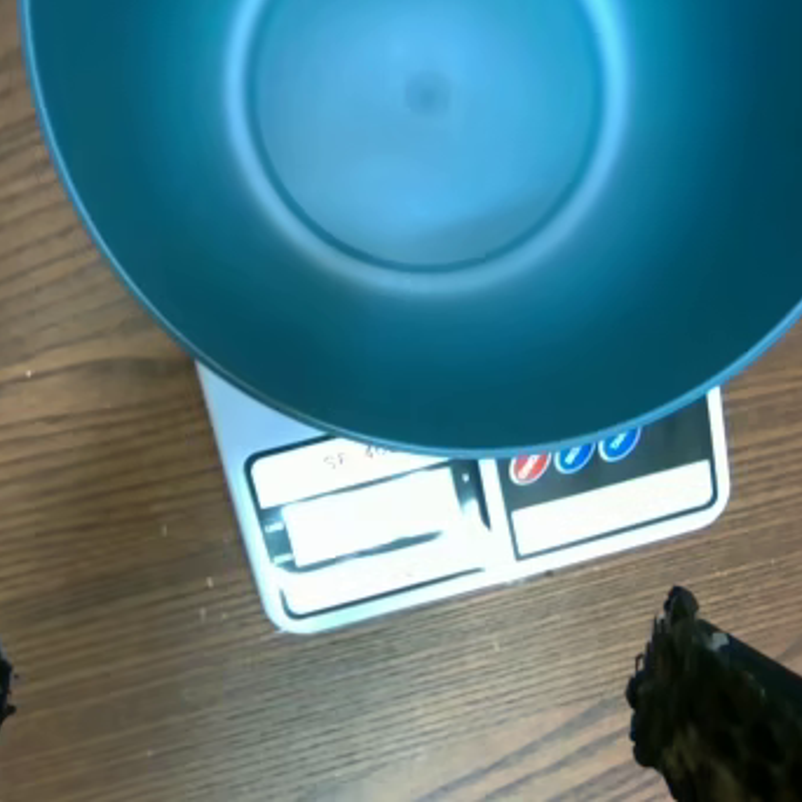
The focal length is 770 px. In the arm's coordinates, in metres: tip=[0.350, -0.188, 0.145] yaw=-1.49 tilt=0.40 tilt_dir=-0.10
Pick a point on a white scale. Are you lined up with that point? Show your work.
White scale: pixel (385, 531)
Where the gripper would land: (300, 468)
Offset right in the picture ≈ 0.026 m
Offset up in the picture ≈ -0.020 m
Picture right, in the arm's axes = (cos(yaw), sin(yaw)) = (cos(-1.49), sin(-1.49)) = (0.081, -0.997)
Picture up, in the arm's axes = (-sin(yaw), cos(yaw)) = (0.997, 0.081)
Move = offset right × picture right + offset up × picture up = 0.026 × (0.081, -0.997) + (-0.020) × (0.997, 0.081) = (-0.018, -0.028) m
Goal = tip + move = (0.350, -0.188) + (-0.018, -0.028) = (0.332, -0.216) m
Distance to move = √((-0.018)² + (-0.028)²) = 0.033 m
Lined up (within 0.02 m)? 0.033 ≥ 0.02, so no
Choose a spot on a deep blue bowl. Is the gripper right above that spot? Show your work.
Deep blue bowl: pixel (479, 188)
Where the gripper would land: (300, 468)
Offset right in the picture ≈ 0.047 m
Offset up in the picture ≈ 0.080 m
Picture right, in the arm's axes = (cos(yaw), sin(yaw)) = (cos(-1.49), sin(-1.49)) = (0.081, -0.997)
Picture up, in the arm's axes = (-sin(yaw), cos(yaw)) = (0.997, 0.081)
Move = offset right × picture right + offset up × picture up = 0.047 × (0.081, -0.997) + 0.080 × (0.997, 0.081) = (0.084, -0.040) m
Goal = tip + move = (0.350, -0.188) + (0.084, -0.040) = (0.434, -0.228) m
Distance to move = √(0.084² + (-0.040)²) = 0.093 m
Lined up (within 0.02 m)? 0.093 ≥ 0.02, so no
